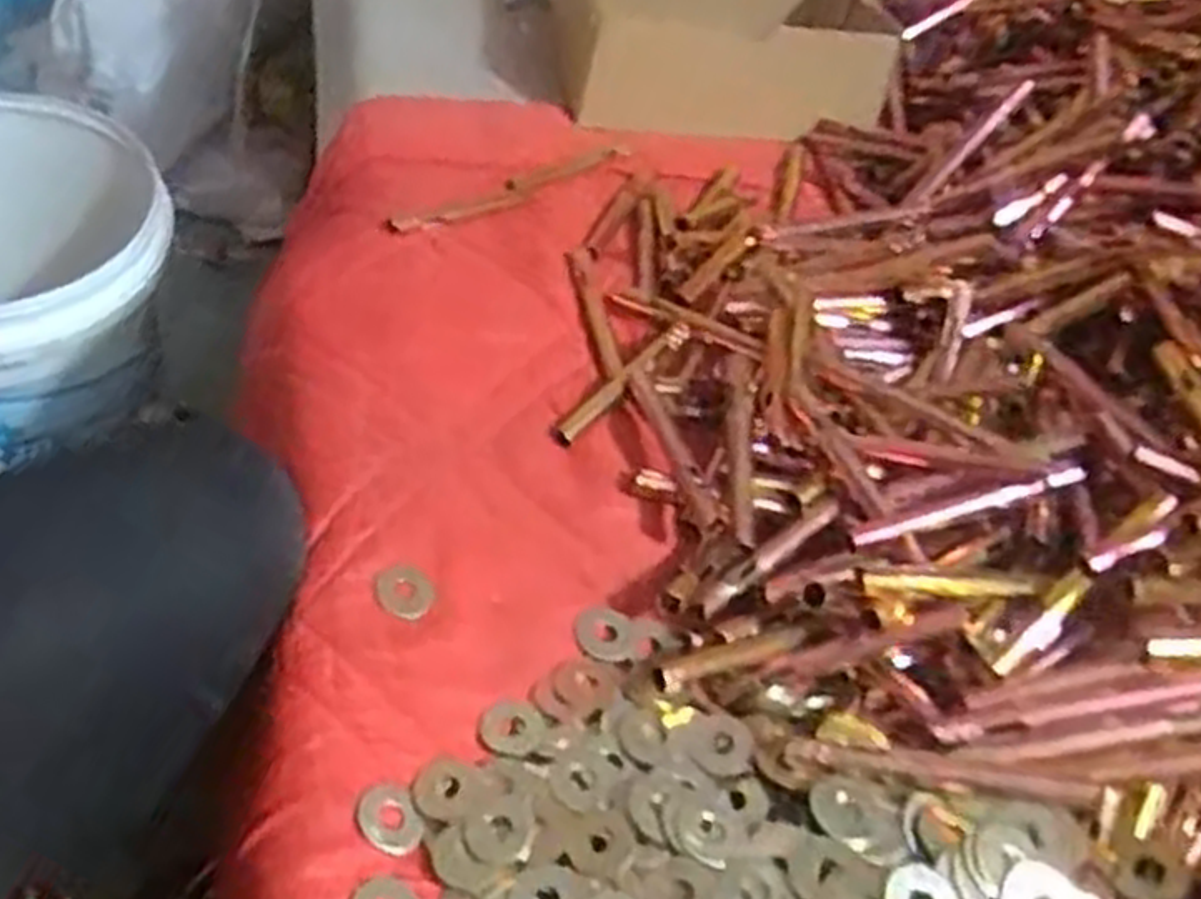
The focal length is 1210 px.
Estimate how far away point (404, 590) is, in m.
0.439
